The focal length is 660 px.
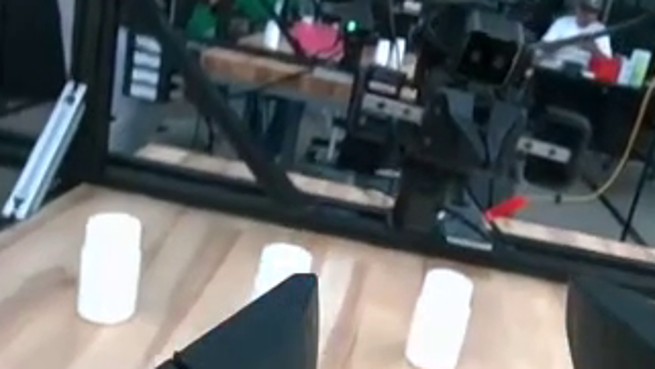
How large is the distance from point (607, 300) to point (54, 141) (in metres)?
0.672

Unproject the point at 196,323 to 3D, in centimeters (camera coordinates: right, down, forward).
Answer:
(-9.6, 10.4, 51.0)

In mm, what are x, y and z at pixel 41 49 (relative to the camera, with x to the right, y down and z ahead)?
(-1237, -588, 3062)

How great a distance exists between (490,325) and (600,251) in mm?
249

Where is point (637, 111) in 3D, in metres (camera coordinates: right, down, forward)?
(1.737, -0.413, 3.568)

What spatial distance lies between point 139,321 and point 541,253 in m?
0.434

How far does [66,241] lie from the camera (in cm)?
60.2

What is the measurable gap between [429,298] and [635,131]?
3512mm

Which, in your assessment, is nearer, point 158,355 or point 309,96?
point 158,355

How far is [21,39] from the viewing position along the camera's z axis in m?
3.056

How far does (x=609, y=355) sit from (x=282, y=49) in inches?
75.37

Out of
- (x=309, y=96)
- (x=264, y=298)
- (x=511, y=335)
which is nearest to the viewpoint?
(x=264, y=298)

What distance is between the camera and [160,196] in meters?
0.735

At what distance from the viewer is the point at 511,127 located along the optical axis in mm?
490

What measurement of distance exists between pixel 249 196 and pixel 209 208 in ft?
0.148

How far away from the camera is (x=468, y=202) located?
0.719 metres

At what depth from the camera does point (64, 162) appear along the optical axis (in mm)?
720

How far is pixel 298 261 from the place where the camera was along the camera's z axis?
490 mm

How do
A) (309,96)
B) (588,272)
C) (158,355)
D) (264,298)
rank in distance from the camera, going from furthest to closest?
(309,96), (588,272), (158,355), (264,298)

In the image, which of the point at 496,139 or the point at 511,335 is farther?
the point at 511,335

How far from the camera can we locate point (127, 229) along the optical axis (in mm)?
490

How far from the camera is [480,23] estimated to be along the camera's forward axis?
49.7cm

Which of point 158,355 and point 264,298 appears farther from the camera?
point 158,355
